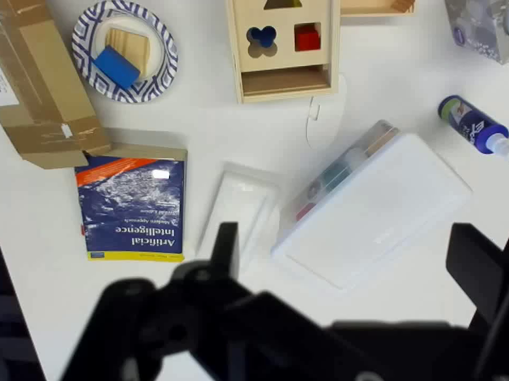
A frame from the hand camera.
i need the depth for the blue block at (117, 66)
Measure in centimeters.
About 59.6 centimeters.
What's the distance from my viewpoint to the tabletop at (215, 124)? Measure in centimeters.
About 70.0 centimeters.
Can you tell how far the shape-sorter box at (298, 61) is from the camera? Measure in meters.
About 0.517 meters.
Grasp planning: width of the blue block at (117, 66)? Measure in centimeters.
About 4.3 centimeters.
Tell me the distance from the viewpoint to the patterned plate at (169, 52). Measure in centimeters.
About 59.6 centimeters.
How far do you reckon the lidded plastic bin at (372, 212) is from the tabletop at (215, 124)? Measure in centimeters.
About 31.2 centimeters.
